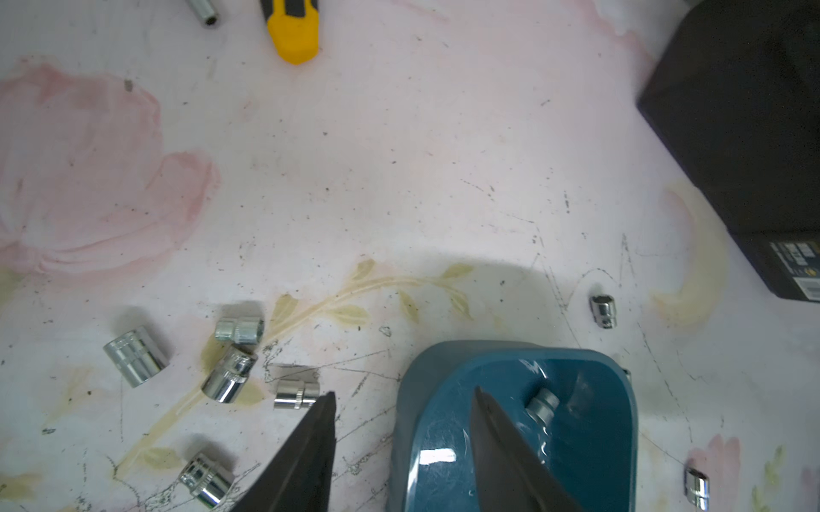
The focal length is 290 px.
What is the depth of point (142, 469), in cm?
16.3
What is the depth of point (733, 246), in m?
0.347
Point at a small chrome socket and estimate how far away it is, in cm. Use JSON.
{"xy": [135, 354], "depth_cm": 15.0}
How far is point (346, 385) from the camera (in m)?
0.199
